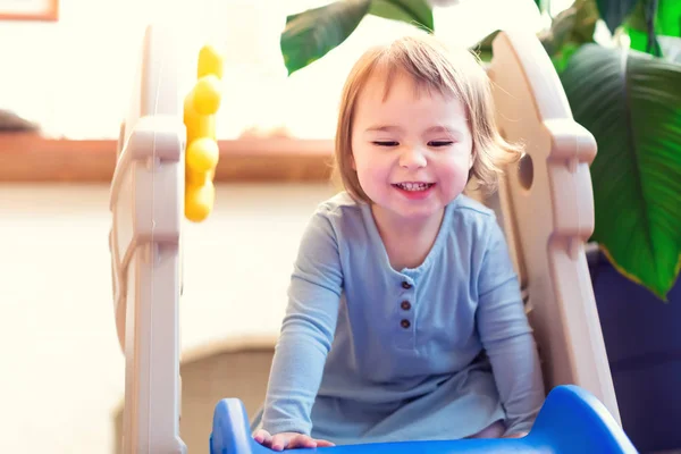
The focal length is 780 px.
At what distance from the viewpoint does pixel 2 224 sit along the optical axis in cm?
115

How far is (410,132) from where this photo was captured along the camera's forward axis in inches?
27.2

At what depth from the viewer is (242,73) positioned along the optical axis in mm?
1254

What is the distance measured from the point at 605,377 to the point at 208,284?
65 cm

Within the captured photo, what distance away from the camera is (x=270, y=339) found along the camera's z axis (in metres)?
1.17

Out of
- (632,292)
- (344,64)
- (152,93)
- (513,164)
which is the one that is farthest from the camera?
(344,64)

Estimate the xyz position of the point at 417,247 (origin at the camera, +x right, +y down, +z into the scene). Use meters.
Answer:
(0.08, 0.02, 0.76)

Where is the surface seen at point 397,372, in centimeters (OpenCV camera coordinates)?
(6, 14, 77)

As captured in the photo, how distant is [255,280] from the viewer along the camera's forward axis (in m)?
1.19

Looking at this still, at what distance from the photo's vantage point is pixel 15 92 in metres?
1.19

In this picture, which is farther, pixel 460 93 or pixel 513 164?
pixel 513 164

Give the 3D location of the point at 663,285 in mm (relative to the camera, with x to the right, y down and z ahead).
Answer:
(359, 65, 863)

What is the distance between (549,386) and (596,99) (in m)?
0.38

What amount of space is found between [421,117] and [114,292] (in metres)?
0.37

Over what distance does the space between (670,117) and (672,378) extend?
336 mm

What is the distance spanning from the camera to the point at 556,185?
73 cm

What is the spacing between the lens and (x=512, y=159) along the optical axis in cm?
77

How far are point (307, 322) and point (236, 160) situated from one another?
51 centimetres

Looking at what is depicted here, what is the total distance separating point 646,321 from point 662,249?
160 mm

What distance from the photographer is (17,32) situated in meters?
1.20

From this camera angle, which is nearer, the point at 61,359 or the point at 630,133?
the point at 630,133

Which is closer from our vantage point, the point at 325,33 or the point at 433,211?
the point at 433,211

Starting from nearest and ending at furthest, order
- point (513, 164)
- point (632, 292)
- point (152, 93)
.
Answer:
point (152, 93) < point (513, 164) < point (632, 292)
